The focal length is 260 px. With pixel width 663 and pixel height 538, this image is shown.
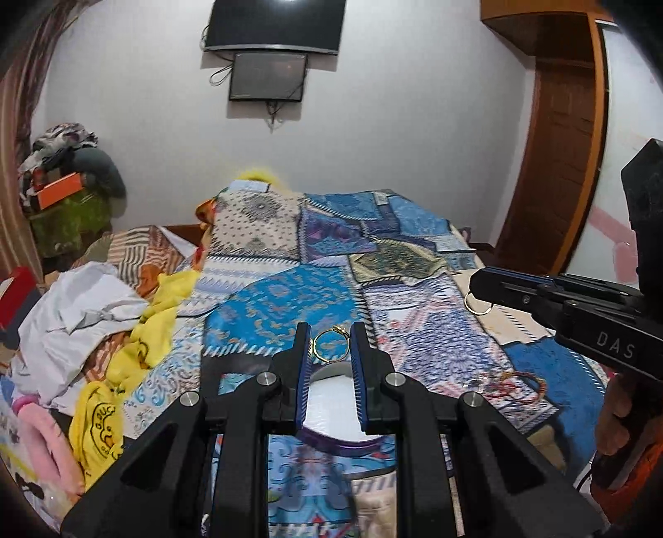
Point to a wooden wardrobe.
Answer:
(560, 166)

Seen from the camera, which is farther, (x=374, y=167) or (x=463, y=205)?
(x=463, y=205)

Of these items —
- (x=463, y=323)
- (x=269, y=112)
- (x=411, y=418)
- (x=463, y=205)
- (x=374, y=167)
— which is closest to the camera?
(x=411, y=418)

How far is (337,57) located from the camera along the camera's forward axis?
3.601 feet

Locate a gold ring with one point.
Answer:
(477, 304)

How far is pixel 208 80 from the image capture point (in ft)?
3.285

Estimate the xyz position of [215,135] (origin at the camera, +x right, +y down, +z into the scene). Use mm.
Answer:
(-659, -741, 1194)

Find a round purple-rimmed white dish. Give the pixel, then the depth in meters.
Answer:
(332, 397), 0.232 meters

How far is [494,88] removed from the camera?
1329mm

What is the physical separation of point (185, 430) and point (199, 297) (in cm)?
46.2

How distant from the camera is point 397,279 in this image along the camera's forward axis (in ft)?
1.468

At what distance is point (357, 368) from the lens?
93 mm

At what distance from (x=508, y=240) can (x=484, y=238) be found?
0.881ft

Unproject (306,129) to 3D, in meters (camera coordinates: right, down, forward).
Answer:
(-0.148, -0.792, 1.309)

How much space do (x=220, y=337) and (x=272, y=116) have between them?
1337 mm

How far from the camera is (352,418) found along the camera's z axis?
0.691 feet

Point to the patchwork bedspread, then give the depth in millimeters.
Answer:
[274,298], 365 millimeters

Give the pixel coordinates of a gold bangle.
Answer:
(330, 347)

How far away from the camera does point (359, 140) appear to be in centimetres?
141.5

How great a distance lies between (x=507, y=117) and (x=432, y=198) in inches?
42.38

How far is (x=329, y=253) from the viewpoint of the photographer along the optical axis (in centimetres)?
66.3

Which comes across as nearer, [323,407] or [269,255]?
[323,407]
